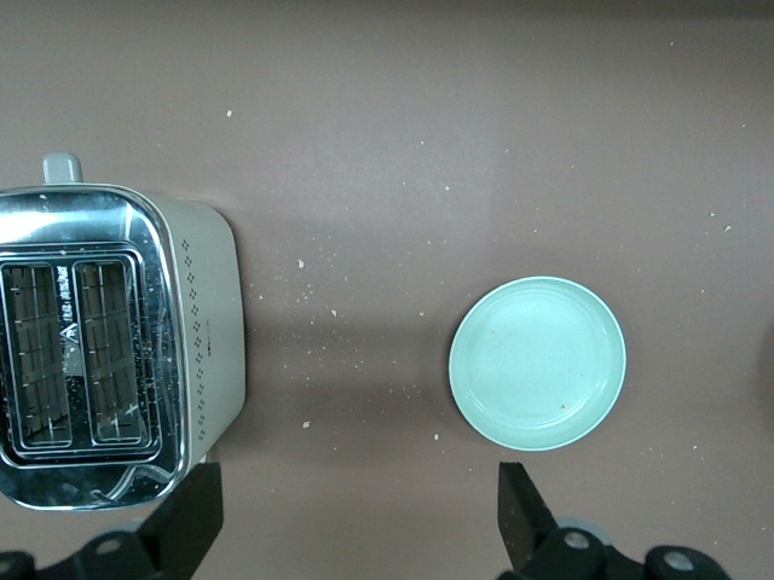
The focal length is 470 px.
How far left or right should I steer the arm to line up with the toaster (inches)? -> 8.4 left
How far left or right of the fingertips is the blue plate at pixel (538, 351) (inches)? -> 7.0 right
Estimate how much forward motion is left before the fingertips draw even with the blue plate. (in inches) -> 14.5
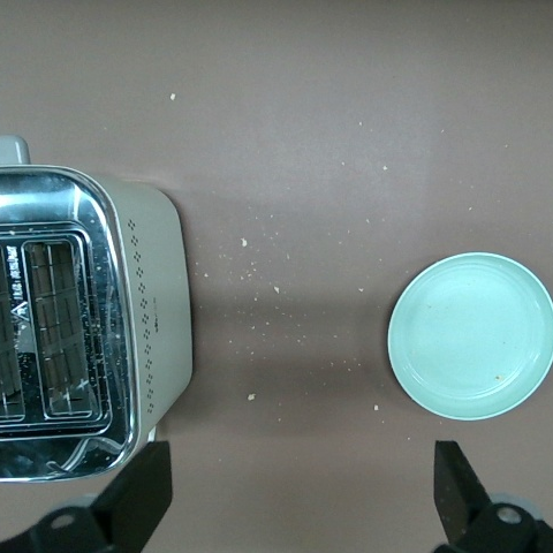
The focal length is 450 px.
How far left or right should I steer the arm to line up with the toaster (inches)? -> 8.4 left
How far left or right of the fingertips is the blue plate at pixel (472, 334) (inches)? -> 7.0 right
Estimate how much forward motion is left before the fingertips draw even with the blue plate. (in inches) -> 14.4
